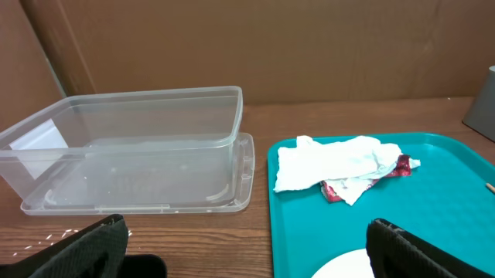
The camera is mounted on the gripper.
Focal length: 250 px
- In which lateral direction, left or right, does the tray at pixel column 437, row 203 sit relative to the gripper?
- Right.
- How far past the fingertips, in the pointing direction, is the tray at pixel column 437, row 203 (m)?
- Approximately 0.168 m.
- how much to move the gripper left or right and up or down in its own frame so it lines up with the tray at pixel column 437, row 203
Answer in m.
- Right: 0.230 m and down: 0.131 m.
